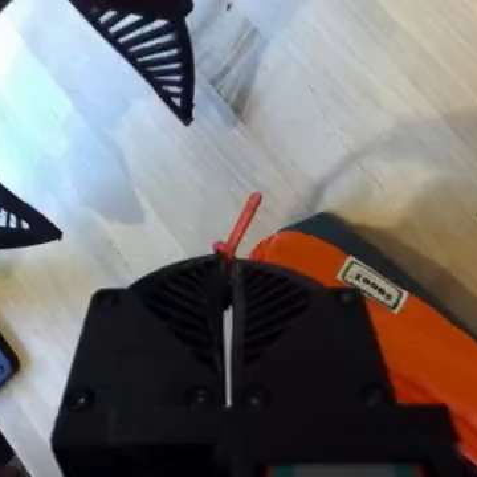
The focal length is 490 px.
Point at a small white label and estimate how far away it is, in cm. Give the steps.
Pixel: (357, 273)
Endpoints: (342, 266), (404, 303)
Span in pixels = √((404 - 342)² + (303 - 266)²) = 72 px
True span ≈ 3.8 cm
Distance from the camera = focal length × true span / span in pixels = 490 × 3.8 / 72 = 25.9 cm
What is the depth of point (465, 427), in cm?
22.4
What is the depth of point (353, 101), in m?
0.29
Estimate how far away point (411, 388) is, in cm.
23.5
